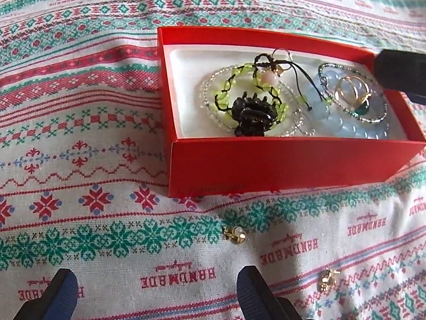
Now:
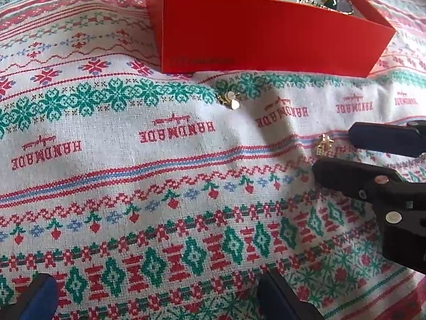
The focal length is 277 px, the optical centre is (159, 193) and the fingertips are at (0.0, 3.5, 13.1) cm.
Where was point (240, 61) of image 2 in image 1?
[252, 185]
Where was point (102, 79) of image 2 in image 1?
[104, 222]
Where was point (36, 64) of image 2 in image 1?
[34, 183]
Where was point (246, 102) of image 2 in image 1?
[253, 235]
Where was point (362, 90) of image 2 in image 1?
[378, 206]
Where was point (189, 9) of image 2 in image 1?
[201, 151]
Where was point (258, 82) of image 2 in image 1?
[269, 213]
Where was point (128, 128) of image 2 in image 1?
[130, 274]
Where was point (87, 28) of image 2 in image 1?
[89, 133]
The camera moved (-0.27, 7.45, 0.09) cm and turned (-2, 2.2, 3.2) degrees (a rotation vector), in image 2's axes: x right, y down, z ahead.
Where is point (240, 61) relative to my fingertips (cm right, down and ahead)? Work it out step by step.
Match in image 1: (252, 185)
Lens distortion: too large to triangulate
Depth ≈ 16.1 cm
Right of the camera ≈ 5.2 cm
Down from the camera ≈ -8.6 cm
Offset = (right, down, depth) - fingertips = (5.2, -8.6, 16.1) - (0.0, 3.5, 13.1) = (5.2, -12.1, 3.0) cm
Would closing now pinch that exact spot? no
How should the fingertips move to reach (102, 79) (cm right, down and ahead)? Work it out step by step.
Match in image 1: (104, 222)
Lens distortion: large, but it has little effect on this depth
Without the rotation = (104, 222) rotated by (2, -2.2, -3.2) degrees = (95, 216)
Disparity in y = 216 - 79 = 137 px
Pixels from centre = 216 - 193 = 23 px
Depth = (focal length × move down - pixels from centre × move ahead) / disparity = (277 × 7.45 - 23 × 0.09) / 137 = (2063.65 - 2.07) / 137 = 2061.58 / 137 = 15.0 cm
Right of the camera ≈ -3.3 cm
Down from the camera ≈ -6.7 cm
Offset = (right, down, depth) - fingertips = (-3.3, -6.7, 15.0) - (0.0, 3.5, 13.1) = (-3.3, -10.2, 1.9) cm
Would closing now pinch that exact spot? no
